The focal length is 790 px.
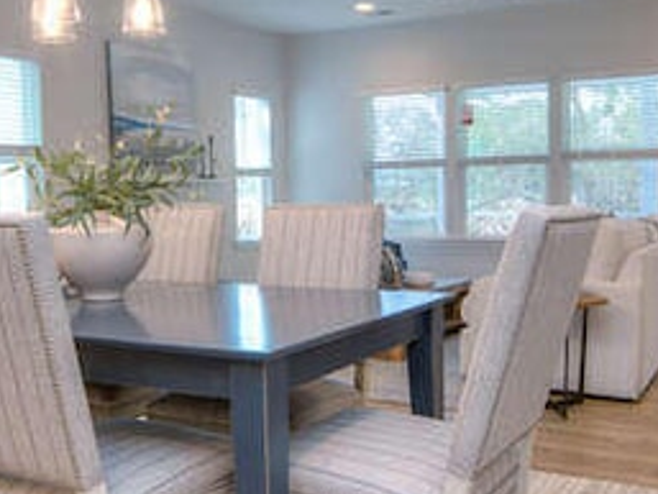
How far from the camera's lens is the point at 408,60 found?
732cm

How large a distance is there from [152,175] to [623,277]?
8.27 feet

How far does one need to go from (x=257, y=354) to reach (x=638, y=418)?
265 cm

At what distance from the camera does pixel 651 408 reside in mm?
3728

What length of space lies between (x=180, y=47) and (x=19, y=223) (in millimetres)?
5336

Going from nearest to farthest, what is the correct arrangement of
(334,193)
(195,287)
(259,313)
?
(259,313)
(195,287)
(334,193)

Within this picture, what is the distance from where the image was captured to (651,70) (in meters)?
6.25

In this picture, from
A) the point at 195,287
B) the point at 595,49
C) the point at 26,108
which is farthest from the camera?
the point at 595,49

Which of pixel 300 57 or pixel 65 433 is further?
pixel 300 57

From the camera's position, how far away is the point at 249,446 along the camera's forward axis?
1532 millimetres

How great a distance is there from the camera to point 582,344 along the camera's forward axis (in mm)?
3859

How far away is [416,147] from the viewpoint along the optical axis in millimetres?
7435

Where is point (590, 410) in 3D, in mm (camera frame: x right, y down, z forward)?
(1204, 744, 3703)

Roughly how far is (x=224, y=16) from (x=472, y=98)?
2.34 m

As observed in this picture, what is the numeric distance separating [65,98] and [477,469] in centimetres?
466

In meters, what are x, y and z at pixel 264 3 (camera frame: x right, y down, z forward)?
(-0.53, -2.03, 6.48)

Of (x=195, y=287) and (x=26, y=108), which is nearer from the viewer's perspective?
(x=195, y=287)

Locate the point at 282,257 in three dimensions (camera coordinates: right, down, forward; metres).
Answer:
(-0.15, 0.03, 2.70)

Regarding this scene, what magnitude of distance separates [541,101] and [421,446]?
5.58m

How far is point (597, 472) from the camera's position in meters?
2.95

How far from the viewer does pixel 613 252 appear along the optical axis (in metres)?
4.29

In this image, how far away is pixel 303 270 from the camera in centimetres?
266

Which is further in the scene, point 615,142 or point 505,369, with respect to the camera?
point 615,142
